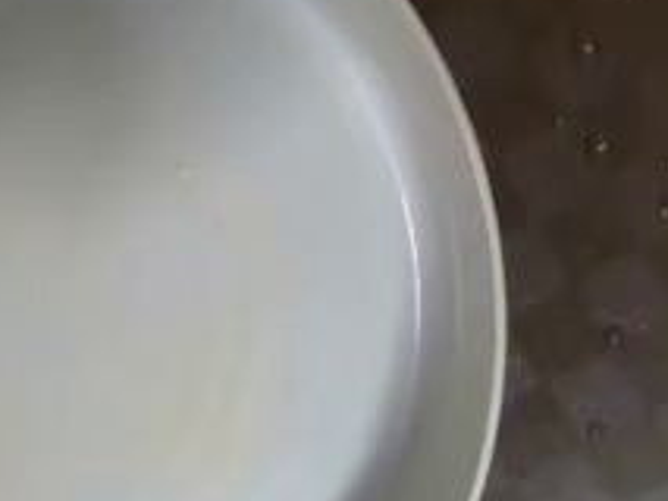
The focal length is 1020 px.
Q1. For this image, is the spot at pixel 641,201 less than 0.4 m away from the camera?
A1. Yep

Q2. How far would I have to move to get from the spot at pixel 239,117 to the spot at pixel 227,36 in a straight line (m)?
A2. Straight line: 0.015 m.

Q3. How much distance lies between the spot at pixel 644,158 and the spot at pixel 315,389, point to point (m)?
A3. Close to 0.069 m.

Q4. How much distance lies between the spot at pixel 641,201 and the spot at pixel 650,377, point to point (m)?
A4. It's about 0.030 m.

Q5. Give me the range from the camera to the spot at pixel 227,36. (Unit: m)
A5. The spot at pixel 227,36 sits about 0.181 m away.

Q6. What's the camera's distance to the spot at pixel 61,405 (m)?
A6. Roughly 0.189 m.

